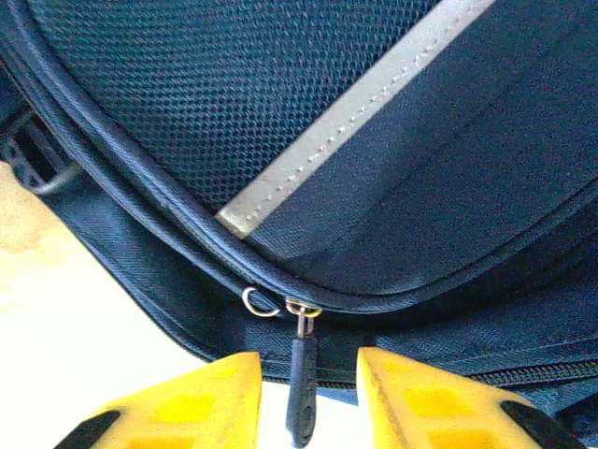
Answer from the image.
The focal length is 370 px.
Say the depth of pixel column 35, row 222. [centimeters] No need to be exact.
18 cm

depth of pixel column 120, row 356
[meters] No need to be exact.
0.17 m

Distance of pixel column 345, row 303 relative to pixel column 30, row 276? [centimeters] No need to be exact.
16 cm

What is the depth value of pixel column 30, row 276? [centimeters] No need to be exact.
17 cm

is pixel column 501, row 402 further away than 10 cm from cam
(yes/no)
No

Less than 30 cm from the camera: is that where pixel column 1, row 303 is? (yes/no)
Yes

